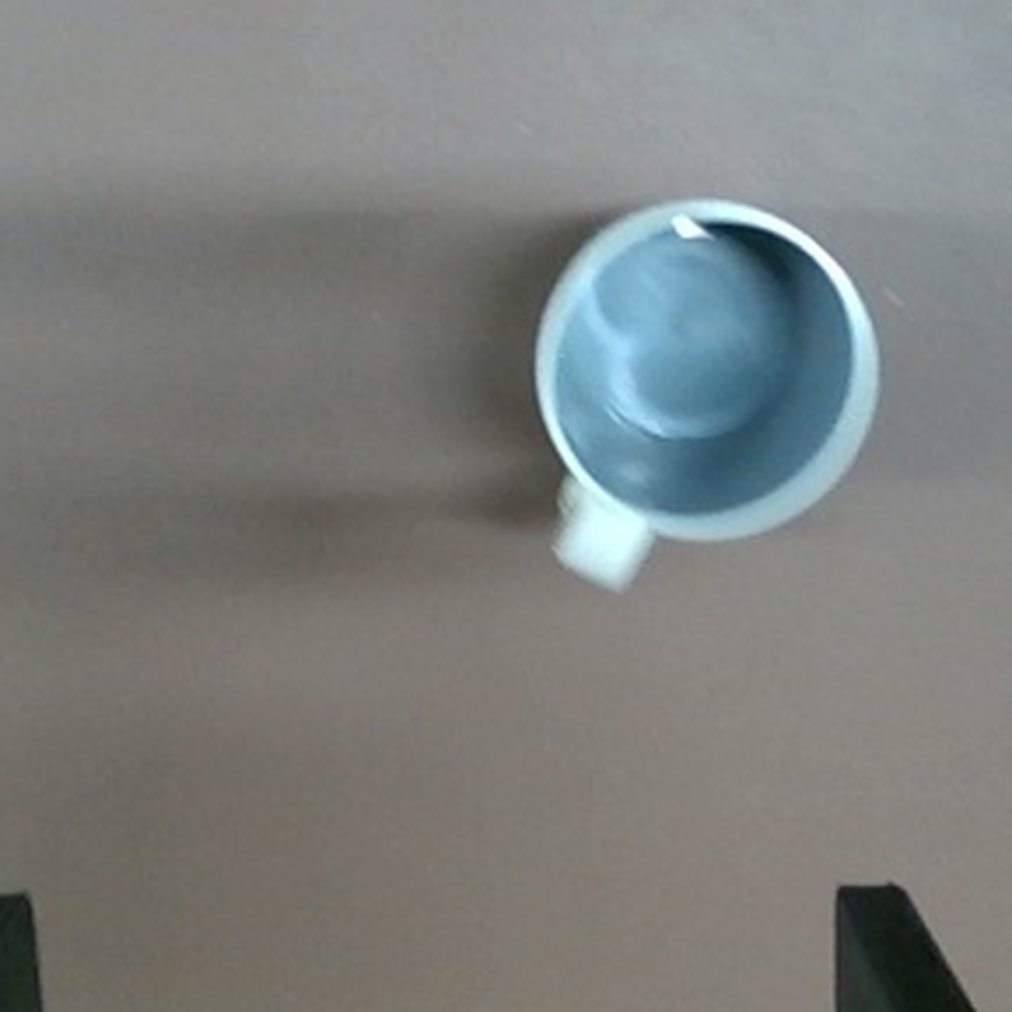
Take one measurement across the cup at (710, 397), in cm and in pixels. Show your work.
Real size ~ 9.7 cm
Edge pixels: (685, 205), (729, 538)
Apparent size = sqrt((729 - 685)**2 + (538 - 205)**2) = 336 px
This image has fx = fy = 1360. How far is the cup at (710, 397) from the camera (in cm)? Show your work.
Depth = focal length * real size / apparent size = 1360 * 9.7 / 336 = 39.3 cm
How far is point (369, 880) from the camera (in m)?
0.47
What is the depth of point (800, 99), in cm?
40.9
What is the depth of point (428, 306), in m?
0.43
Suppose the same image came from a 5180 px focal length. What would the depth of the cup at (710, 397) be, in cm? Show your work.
Depth = focal length * real size / apparent size = 5180 * 9.7 / 336 = 149.5 cm
